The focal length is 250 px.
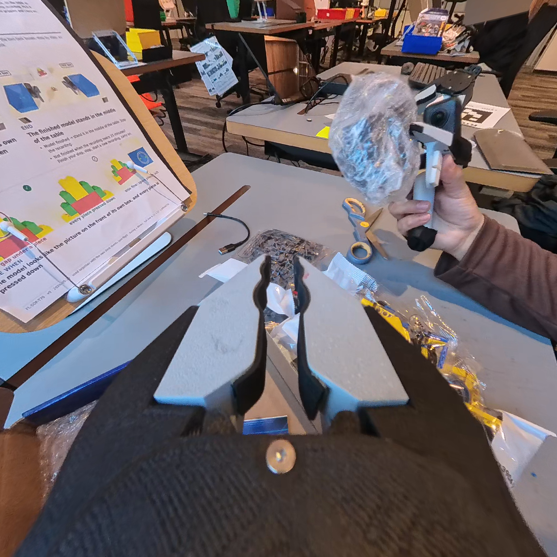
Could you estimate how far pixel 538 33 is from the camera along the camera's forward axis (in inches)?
76.81

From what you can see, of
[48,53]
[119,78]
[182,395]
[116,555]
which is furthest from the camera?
[119,78]

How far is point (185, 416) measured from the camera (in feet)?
0.197

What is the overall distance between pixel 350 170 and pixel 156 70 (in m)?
2.069

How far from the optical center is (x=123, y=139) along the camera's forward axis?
36.3 cm

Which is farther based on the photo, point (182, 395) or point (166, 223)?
point (166, 223)

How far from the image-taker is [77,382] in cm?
29.5

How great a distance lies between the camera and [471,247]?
0.339 m

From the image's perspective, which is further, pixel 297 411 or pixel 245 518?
pixel 297 411

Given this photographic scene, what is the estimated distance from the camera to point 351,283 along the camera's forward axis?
315mm

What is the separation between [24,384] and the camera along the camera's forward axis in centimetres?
29.3

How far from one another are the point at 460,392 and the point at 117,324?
426 mm

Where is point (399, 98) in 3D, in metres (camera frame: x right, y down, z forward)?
(0.093, -0.137, 0.193)

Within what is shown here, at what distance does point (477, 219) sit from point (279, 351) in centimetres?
31.5

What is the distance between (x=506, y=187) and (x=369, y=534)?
28.07 inches

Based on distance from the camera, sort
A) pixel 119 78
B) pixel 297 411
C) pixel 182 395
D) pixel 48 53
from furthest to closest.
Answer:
pixel 119 78 > pixel 48 53 > pixel 297 411 > pixel 182 395

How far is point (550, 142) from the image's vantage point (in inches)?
106.94

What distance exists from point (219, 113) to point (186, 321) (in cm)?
382.9

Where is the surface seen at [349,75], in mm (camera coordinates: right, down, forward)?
(276, -780, 978)

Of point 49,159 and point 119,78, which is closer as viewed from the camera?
point 49,159

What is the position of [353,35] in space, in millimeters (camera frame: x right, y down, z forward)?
(1442, -4637, 4856)

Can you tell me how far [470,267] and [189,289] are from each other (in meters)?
0.412

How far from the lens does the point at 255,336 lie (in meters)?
0.082
